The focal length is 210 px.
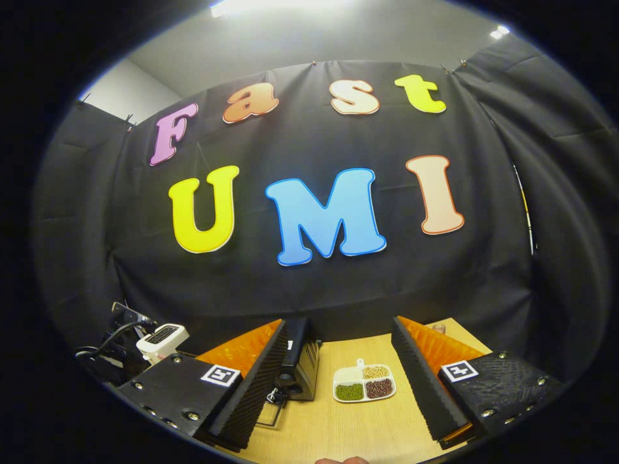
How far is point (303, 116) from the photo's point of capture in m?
0.63

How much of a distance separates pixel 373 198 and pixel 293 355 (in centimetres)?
53.2

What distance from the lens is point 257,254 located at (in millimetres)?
653

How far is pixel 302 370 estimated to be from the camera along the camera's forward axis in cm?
34.7

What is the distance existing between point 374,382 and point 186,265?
2.478 ft

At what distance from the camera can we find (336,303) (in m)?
0.63

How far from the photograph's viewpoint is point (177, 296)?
677mm

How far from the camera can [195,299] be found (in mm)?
685

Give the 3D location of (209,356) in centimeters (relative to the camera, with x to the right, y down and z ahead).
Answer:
(-5.9, 7.7, 8.6)

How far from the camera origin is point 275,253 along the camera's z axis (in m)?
0.65

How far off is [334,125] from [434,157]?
0.36 meters

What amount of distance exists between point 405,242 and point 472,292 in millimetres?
370

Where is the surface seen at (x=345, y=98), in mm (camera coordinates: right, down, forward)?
(115, -576, 620)

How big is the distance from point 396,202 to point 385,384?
23.51 inches

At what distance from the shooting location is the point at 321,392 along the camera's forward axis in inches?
15.22

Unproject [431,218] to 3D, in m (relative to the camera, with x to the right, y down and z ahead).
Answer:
(0.385, -0.050, 0.573)

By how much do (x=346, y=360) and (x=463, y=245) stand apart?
580mm

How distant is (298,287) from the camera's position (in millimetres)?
640
